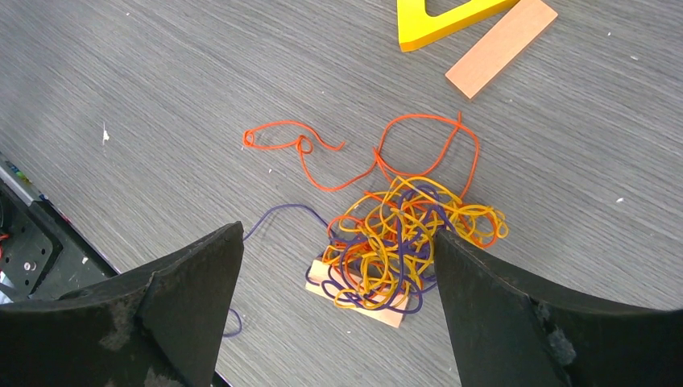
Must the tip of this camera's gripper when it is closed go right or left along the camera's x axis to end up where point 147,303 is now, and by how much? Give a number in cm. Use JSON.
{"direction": "left", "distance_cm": 4.1}

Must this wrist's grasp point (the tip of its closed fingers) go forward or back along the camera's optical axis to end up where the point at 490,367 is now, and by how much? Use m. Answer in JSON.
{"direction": "back", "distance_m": 0.058}

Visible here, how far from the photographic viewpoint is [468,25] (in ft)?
0.821

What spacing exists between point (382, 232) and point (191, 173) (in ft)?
0.621

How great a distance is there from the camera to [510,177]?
0.238m

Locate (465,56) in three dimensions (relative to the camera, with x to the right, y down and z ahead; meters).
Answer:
(0.084, -0.095, 0.239)

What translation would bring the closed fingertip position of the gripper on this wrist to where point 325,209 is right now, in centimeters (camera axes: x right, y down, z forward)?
(-1.1, -0.5, 12.9)

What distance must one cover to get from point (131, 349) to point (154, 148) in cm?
30.9

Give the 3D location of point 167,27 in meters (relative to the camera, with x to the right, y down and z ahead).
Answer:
(-0.174, -0.165, 0.339)

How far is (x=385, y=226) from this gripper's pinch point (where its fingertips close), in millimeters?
104

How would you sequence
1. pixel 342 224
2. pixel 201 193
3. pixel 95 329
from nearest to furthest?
pixel 95 329 < pixel 342 224 < pixel 201 193

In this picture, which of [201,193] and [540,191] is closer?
[540,191]

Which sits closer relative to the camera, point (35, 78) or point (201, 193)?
point (201, 193)

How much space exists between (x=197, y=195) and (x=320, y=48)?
0.556ft

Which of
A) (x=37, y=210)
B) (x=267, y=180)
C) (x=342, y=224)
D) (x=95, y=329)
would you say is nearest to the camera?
(x=95, y=329)

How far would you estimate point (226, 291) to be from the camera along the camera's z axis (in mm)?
130

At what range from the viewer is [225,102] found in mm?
314

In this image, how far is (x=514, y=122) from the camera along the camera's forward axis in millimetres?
240

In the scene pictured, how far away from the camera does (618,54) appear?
0.222 meters

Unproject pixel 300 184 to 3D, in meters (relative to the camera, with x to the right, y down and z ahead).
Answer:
(-0.035, -0.009, 0.286)

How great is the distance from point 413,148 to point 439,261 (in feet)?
0.442

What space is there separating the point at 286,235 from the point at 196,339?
18.5cm

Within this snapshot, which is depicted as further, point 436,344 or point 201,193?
point 201,193

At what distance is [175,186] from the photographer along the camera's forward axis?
326 millimetres

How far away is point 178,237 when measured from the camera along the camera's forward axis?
1.056 ft

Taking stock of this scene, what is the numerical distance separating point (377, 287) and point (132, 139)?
0.927 ft

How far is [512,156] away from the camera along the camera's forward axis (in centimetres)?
23.9
